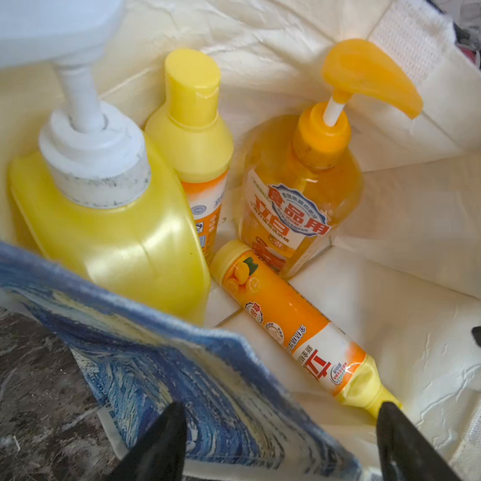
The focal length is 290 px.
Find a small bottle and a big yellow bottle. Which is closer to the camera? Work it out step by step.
Small bottle: pixel (325, 352), depth ≈ 27.7 cm
Big yellow bottle: pixel (303, 175), depth ≈ 21.1 cm
Compare the depths: 21.1 < 27.7
Closer to the camera: big yellow bottle
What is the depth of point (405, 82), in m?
0.149
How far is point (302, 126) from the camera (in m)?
0.189
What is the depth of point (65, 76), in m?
0.081
